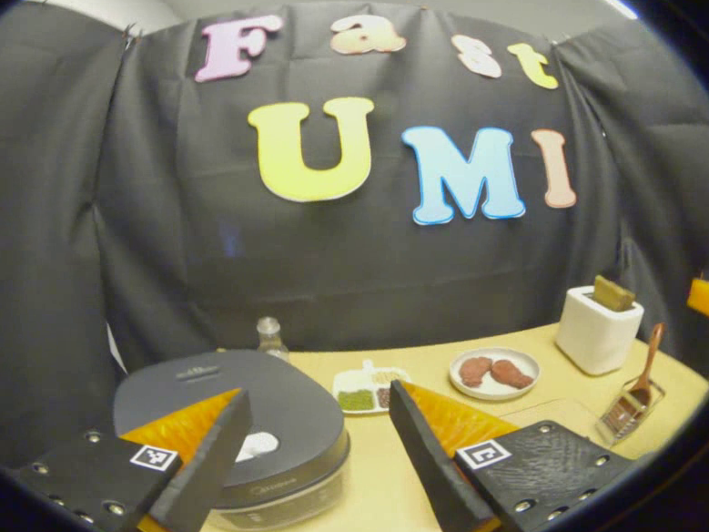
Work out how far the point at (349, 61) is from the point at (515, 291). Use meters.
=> About 0.981 m
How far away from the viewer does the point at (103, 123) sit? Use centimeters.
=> About 58.2 cm
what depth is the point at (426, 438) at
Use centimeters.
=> About 8.7 cm
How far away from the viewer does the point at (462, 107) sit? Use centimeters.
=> About 73.7 cm
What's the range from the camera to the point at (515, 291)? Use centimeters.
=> About 84.8 cm
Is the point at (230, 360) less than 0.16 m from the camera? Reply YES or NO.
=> NO
